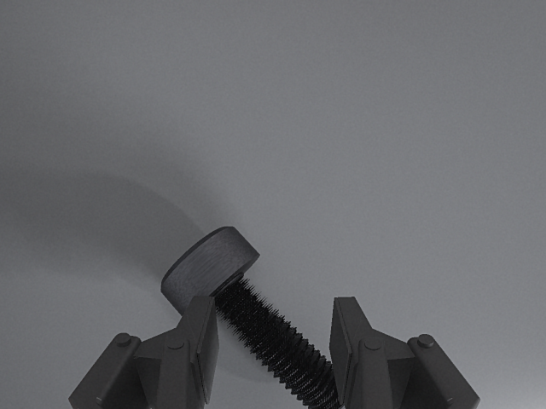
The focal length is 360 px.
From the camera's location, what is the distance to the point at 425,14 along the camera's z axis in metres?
0.224

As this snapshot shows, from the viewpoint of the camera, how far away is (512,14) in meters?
0.246

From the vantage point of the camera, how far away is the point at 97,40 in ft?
0.612

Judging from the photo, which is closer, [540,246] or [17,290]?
[17,290]

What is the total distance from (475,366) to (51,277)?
8.26 inches

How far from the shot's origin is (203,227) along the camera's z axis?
6.28 inches

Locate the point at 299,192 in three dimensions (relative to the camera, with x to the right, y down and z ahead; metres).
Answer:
(0.013, -0.006, 0.170)

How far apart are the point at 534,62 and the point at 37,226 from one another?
0.361m

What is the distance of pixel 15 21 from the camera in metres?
0.188

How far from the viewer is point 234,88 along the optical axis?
18.4 centimetres

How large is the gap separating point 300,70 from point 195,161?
7.9 cm

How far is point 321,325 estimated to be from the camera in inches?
5.96

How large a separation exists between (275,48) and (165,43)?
64 millimetres

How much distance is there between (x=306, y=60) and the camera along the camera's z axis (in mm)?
195

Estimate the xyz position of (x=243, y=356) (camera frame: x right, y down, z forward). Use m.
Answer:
(-0.013, 0.064, 0.144)
